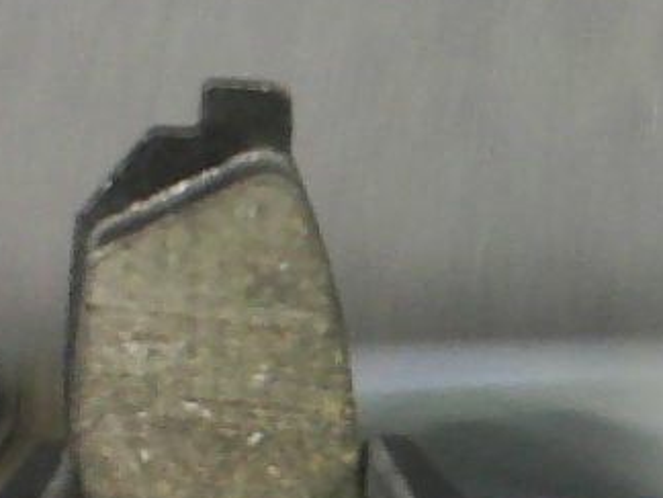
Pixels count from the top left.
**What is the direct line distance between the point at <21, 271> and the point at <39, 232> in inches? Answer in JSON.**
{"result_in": 0.5}

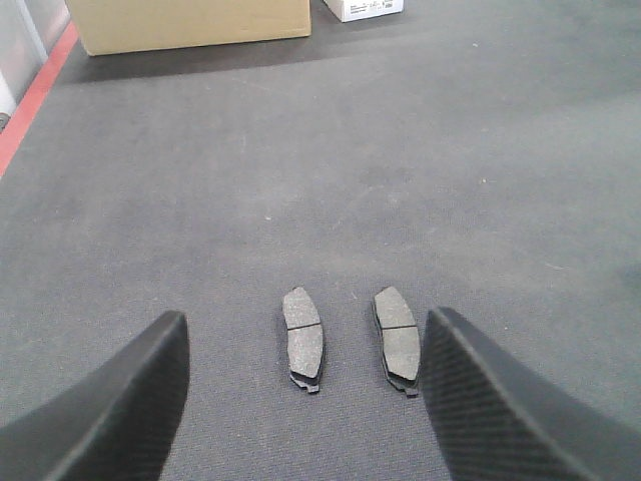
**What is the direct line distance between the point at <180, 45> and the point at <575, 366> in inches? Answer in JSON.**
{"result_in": 34.9}

